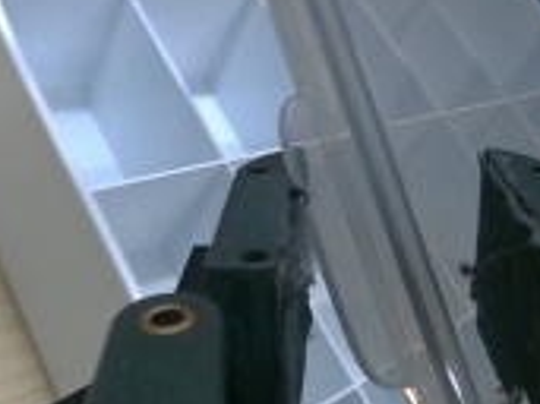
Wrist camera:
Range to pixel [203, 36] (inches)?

11.1

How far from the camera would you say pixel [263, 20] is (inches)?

11.0

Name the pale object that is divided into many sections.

A compartment box.

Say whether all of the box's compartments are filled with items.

No, some are empty.

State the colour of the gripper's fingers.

Black.

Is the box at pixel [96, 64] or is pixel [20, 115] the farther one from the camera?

box at pixel [96, 64]

